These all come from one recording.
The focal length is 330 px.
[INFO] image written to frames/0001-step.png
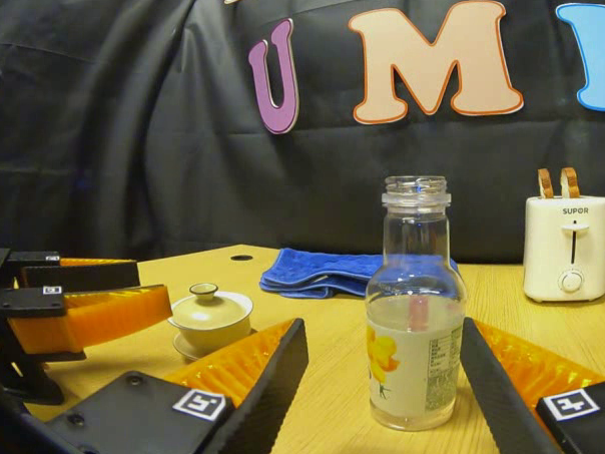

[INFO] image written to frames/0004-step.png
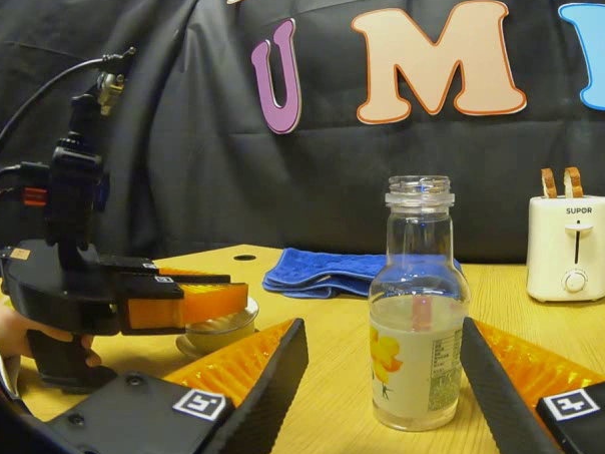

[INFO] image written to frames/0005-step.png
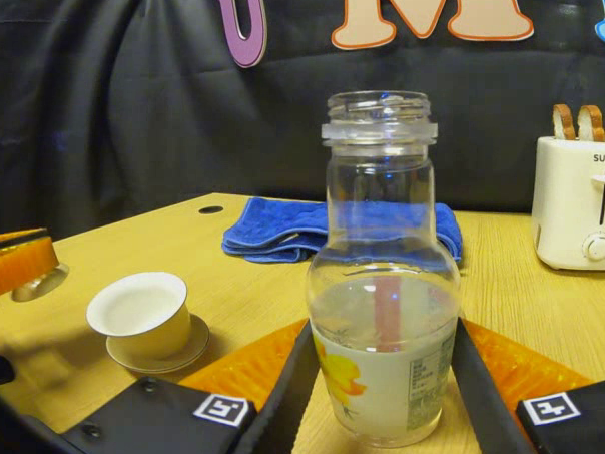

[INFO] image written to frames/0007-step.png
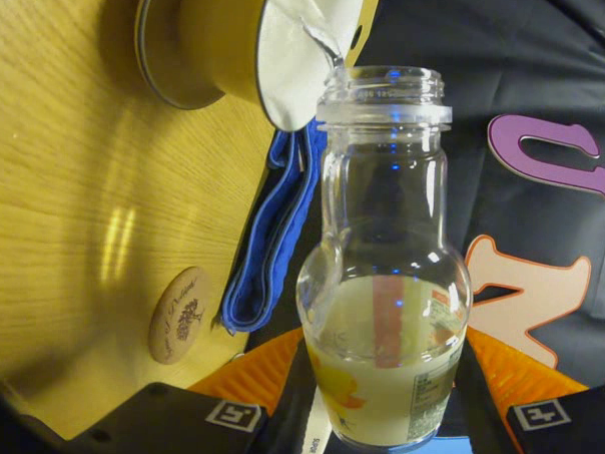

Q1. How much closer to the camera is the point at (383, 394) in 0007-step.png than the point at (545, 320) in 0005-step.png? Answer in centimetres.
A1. 10.3 cm

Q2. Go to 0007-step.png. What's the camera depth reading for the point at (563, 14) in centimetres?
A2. 39.9 cm

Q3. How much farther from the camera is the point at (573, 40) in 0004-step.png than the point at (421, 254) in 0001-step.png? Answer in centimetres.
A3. 19.6 cm

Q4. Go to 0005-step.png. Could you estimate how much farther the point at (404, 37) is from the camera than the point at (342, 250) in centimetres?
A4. 32.7 cm

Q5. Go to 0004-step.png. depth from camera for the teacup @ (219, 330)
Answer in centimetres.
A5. 27.3 cm

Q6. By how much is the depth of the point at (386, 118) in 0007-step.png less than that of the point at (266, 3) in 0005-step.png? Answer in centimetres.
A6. 45.3 cm

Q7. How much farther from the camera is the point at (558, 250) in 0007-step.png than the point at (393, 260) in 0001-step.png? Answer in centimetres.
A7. 32.7 cm

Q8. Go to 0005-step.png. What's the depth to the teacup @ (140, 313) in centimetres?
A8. 21.4 cm

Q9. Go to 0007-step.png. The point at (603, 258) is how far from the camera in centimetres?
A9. 47.7 cm

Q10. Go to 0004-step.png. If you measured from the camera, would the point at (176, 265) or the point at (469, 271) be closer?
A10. the point at (469, 271)

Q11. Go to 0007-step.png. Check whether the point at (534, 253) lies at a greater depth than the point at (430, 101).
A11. yep

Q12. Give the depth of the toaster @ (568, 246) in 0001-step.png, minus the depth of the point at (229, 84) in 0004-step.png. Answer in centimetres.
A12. -56.0 cm

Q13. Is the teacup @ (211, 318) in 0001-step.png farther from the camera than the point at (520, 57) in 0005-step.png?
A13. nope

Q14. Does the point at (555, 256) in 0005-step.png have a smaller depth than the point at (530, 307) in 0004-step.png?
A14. yep

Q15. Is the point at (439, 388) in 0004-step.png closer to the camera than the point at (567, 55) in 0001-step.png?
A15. yep

